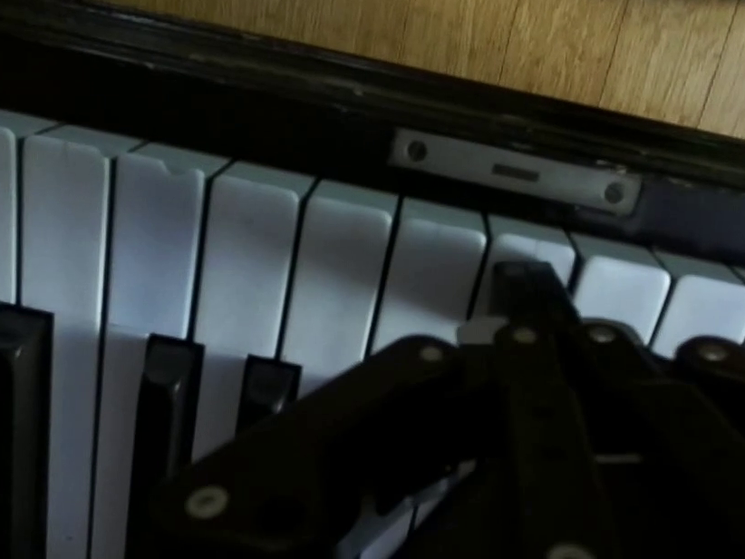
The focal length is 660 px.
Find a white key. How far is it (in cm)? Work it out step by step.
Pixel: (255, 194)
Endpoints: (197, 306), (280, 324)
Size in the image = sqrt((280 - 197)^2 + (324 - 306)^2) = 85 px
Physical size: about 2.2 cm
Distance from the camera = focal length * physical size / size in the image = 660 * 2.2 / 85 = 17.1 cm
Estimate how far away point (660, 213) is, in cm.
18.2
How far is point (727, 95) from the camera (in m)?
0.858
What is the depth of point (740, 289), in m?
0.167
